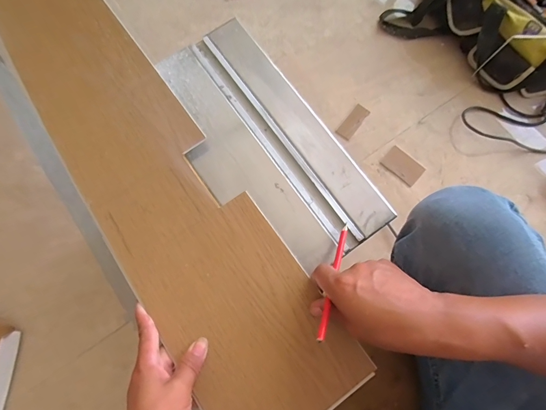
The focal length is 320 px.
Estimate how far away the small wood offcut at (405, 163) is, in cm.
72.7
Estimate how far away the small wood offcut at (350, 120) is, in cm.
75.6
